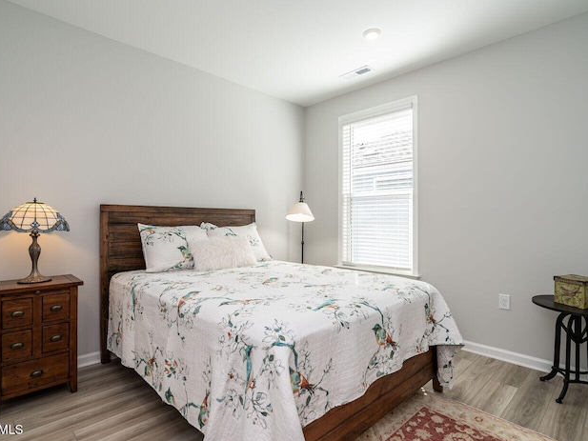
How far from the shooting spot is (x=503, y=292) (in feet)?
9.30

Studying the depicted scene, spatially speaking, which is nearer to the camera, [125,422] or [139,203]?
[125,422]

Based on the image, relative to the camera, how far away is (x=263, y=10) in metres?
2.45

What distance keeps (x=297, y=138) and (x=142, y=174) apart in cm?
212

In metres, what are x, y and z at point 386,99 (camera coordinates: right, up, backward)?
(0.99, 1.30, -3.62)

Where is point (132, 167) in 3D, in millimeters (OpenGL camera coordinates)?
(-1413, 468, -2944)

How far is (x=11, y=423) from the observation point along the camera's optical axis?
1.88 metres

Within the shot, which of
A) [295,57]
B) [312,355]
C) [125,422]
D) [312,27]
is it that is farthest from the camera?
[295,57]

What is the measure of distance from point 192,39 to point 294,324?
2570 mm

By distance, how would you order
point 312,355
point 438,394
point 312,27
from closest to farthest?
point 312,355 < point 438,394 < point 312,27

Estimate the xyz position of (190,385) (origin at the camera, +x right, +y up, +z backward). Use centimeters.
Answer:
(-50, -79, -161)

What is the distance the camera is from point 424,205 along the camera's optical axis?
10.9 feet

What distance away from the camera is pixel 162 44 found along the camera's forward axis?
2902 millimetres

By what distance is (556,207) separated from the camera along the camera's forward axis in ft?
8.44

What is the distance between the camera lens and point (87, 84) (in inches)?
106

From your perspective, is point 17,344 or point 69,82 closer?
point 17,344

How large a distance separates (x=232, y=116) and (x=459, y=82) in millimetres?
2288

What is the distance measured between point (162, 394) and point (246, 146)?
271cm

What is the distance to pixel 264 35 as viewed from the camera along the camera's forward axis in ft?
9.10

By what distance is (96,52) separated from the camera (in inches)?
108

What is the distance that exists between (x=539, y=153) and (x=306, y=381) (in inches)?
101

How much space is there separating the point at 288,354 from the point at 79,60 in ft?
9.24

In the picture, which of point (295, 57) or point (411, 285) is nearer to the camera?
point (411, 285)
